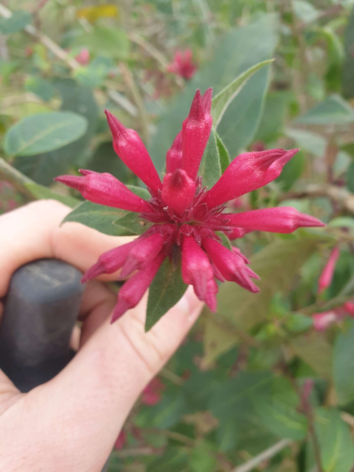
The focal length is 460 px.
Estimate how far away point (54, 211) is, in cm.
19.4
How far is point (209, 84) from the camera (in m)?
0.226
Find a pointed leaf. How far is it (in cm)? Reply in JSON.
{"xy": [44, 133], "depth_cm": 22.0}
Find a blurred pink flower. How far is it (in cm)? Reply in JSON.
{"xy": [183, 64], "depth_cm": 39.8}
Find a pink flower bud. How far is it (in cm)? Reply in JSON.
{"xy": [105, 190], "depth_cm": 13.7}
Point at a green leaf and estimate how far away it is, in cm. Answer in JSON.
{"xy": [218, 78], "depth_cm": 22.6}
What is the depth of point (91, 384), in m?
0.167
